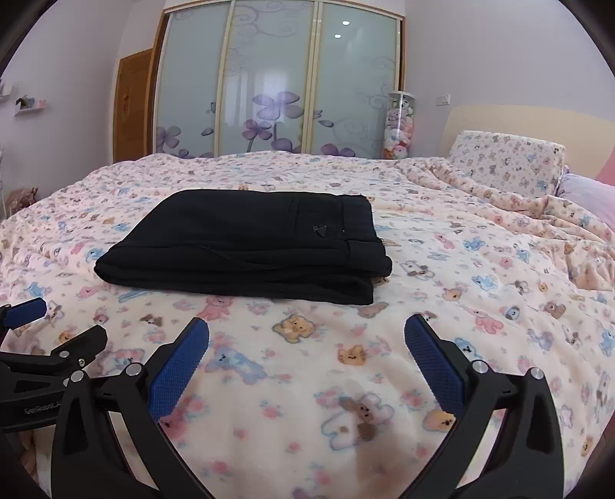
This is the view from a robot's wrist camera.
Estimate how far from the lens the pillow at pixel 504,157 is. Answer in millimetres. Estimated at 678 millimetres.
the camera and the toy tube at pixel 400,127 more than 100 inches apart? nope
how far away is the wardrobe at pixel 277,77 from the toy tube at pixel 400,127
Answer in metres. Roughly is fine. Approximately 1.19 metres.
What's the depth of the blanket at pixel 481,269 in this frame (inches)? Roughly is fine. Estimated at 12 inches.
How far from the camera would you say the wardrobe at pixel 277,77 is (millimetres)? It's about 1719 millimetres away.
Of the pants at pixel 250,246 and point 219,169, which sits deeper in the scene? Point 219,169 is more distant.
